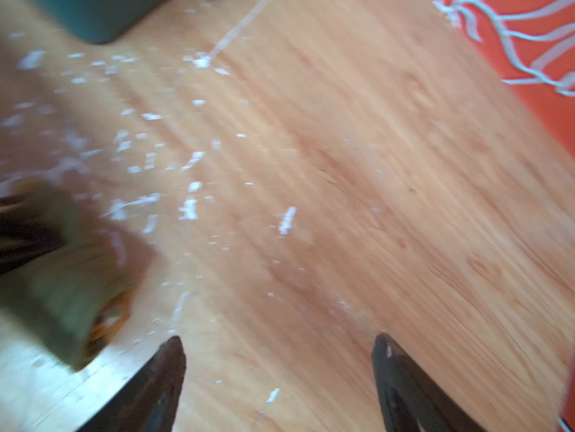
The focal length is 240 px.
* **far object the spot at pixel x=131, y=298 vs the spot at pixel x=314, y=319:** the spot at pixel x=314, y=319
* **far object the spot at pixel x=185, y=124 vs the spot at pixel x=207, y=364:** the spot at pixel x=185, y=124
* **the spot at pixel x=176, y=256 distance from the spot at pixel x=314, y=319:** 0.133 meters
